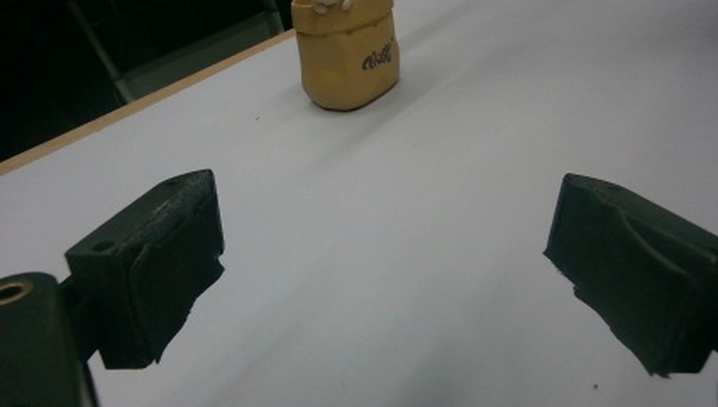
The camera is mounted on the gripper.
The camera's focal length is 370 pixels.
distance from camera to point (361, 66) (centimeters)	27.1
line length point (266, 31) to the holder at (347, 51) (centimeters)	174.5
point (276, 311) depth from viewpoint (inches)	6.6
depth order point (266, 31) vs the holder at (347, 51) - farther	point (266, 31)
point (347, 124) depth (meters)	0.280
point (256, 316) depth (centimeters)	16.7
